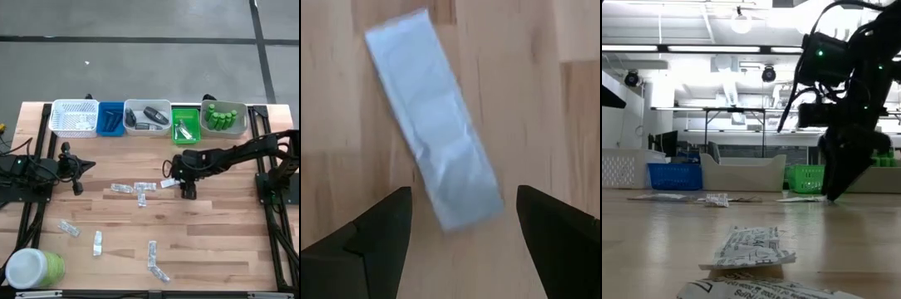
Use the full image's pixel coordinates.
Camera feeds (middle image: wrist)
In the camera picture, the jaws need to travel toward the silvery flat sachet at (434, 162) by going up.
Ignoring sideways offset, the silvery flat sachet at (434, 162) is ahead of the fingertips along the approach axis by 0.7 cm.
Relative to the end effector, the silvery flat sachet at (434, 162) falls on the left.
